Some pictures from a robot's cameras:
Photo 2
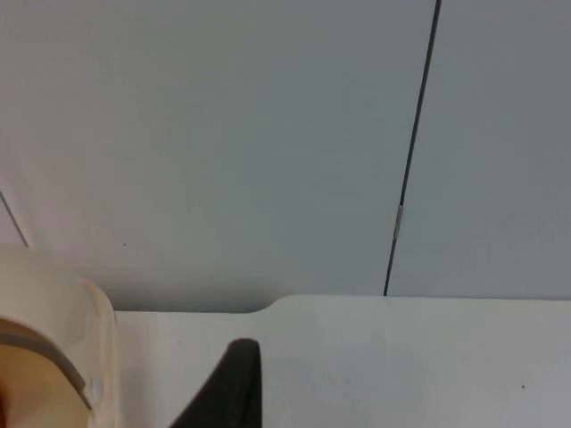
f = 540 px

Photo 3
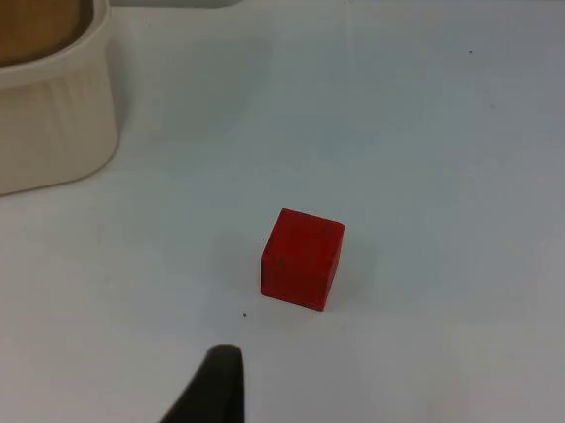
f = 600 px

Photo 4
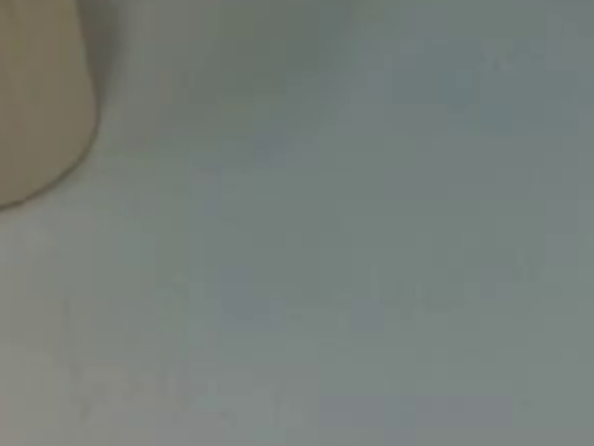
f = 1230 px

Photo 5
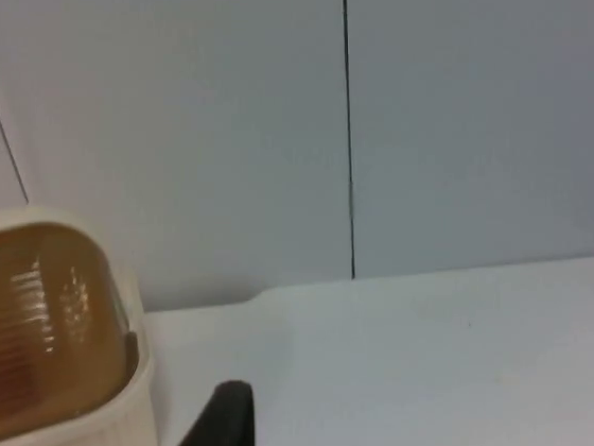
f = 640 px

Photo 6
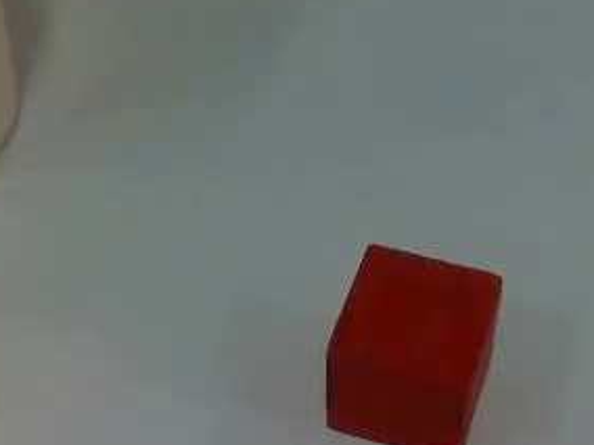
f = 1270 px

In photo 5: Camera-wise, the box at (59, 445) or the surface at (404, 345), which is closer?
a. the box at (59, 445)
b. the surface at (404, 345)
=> a
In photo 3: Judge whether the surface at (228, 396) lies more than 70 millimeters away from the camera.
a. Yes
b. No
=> a
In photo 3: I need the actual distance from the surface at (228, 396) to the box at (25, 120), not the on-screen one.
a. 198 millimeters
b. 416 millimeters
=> b
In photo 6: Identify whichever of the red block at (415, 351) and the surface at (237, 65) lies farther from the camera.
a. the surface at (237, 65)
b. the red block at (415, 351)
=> a
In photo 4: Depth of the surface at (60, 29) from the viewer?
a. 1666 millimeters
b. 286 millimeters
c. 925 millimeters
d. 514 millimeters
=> d
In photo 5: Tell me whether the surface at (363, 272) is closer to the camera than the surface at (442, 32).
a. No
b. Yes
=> a
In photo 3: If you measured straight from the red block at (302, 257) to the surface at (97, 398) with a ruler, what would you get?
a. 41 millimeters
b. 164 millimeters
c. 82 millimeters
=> b
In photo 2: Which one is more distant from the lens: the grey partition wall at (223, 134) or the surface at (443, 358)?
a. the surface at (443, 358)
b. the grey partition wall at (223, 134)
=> a
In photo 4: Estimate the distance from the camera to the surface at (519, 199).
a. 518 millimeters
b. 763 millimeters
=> a
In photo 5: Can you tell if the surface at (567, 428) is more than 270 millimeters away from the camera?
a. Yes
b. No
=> a
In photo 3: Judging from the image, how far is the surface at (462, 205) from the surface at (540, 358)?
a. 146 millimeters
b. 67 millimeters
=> a
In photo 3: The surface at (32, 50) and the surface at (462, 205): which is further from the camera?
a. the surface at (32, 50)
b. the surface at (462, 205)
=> b
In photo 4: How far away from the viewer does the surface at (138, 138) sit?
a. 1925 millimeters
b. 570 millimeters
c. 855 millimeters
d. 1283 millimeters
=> b
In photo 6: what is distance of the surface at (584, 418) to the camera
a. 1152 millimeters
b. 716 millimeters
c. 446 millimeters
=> c
